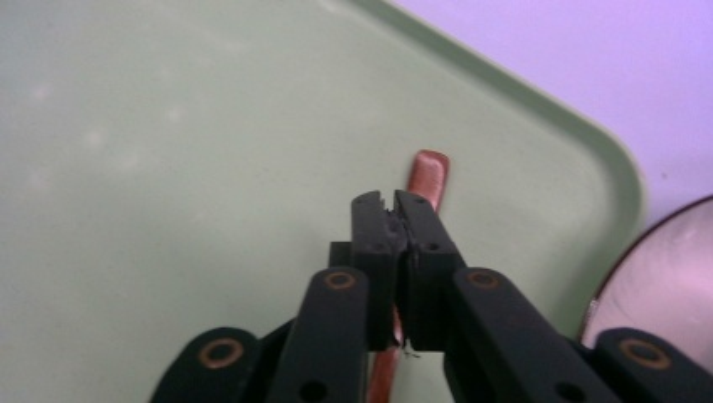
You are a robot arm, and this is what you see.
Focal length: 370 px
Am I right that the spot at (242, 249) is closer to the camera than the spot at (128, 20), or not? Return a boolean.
True
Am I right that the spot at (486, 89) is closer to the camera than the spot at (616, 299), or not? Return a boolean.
False
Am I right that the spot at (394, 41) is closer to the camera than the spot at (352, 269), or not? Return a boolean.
False
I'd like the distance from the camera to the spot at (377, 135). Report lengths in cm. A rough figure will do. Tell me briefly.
About 17 cm from the camera.
